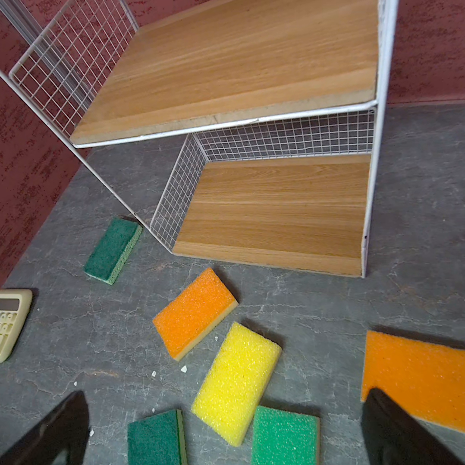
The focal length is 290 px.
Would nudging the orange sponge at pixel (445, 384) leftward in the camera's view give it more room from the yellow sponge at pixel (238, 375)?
No.
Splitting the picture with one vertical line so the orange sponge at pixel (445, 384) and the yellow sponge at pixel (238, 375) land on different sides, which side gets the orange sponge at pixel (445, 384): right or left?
Right.
